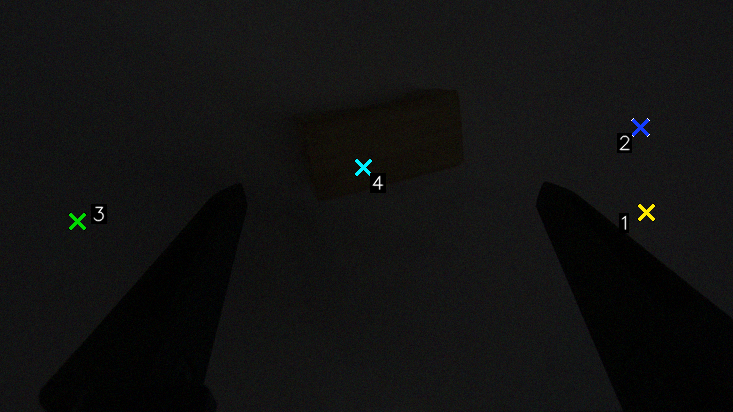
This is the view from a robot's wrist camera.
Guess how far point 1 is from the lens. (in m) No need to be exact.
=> 0.23
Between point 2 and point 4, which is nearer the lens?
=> point 4
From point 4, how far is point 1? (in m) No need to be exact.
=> 0.19
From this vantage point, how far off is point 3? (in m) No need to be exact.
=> 0.14
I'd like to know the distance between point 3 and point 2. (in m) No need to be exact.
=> 0.27
